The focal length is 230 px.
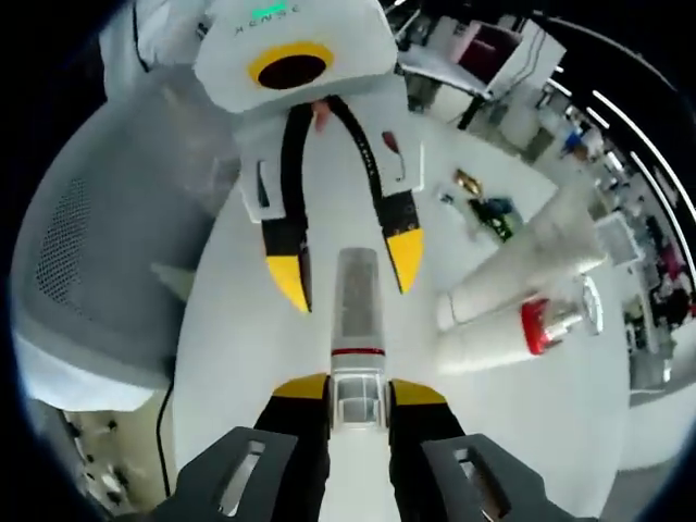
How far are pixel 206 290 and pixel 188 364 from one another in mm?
78

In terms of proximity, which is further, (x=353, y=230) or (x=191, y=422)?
(x=353, y=230)

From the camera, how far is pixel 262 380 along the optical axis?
175 mm

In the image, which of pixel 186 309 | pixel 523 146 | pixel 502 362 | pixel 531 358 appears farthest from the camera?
pixel 523 146

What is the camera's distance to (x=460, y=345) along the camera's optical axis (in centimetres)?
18.6

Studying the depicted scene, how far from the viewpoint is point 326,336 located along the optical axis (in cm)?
20.8

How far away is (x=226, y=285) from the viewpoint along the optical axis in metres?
0.20

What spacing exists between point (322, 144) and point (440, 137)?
29.5 centimetres

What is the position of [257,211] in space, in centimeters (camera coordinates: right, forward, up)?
(-5.9, 11.7, 3.4)

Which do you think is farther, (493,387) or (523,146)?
(523,146)

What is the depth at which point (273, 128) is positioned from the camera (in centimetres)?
9.5

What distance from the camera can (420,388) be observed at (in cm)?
9.3

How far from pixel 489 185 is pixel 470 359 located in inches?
15.41

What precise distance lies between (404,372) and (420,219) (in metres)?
0.20

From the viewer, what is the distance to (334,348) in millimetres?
113

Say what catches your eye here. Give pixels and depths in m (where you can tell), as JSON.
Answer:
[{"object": "white counter", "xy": [228, 375], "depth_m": 0.168}, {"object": "slim clear bottle", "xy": [358, 303]}]

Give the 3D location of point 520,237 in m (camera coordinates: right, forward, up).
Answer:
(0.117, 0.141, 0.026)

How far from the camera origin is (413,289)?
25.2 cm
